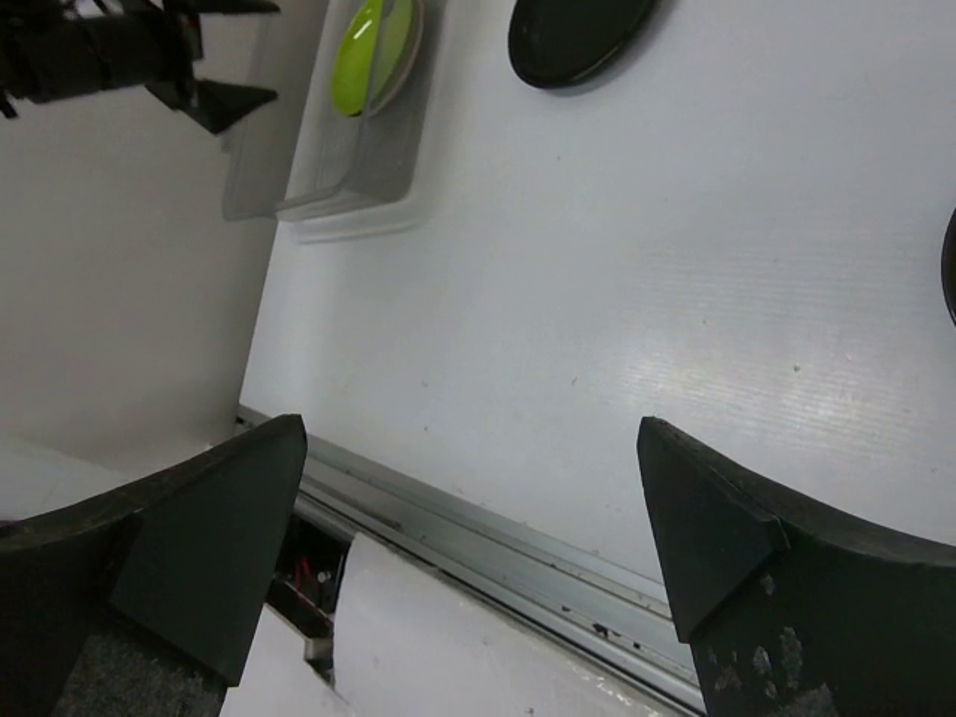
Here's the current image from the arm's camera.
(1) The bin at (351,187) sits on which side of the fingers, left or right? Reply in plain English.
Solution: I'm going with left.
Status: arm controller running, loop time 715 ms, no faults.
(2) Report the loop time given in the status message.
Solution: 715 ms
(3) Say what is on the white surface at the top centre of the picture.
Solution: It is a black, round-cornered dish or lid.
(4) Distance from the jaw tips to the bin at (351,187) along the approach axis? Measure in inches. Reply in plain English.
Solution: About 15.1 inches.
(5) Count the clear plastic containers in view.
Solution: One
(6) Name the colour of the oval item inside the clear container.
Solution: It is bright yellow-green.
